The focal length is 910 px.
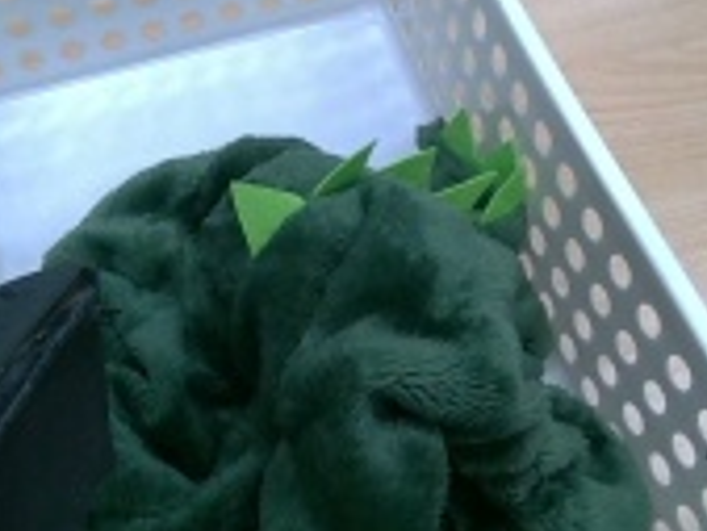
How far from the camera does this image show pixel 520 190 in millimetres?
255

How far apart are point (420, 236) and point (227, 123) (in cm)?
13.8

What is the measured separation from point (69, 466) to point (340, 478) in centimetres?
7.9

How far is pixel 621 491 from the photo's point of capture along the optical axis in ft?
0.73

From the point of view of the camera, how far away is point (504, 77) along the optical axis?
0.25 m

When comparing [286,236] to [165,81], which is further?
[165,81]

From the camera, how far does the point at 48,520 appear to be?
81mm

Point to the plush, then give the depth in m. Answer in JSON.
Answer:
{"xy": [420, 445], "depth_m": 0.166}

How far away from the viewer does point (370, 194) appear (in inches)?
8.20

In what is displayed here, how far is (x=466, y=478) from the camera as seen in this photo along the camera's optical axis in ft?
0.68

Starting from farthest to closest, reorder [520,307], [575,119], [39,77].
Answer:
1. [39,77]
2. [520,307]
3. [575,119]

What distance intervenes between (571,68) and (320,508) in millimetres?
221

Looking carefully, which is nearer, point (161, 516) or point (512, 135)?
point (161, 516)

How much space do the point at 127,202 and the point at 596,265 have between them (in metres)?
0.13

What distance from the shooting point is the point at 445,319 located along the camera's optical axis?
0.576ft

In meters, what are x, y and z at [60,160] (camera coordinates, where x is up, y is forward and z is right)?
(0.035, 0.300, -0.098)

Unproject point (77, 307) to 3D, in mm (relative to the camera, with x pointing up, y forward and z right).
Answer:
(-4, 90, -28)

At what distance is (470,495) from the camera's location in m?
0.21
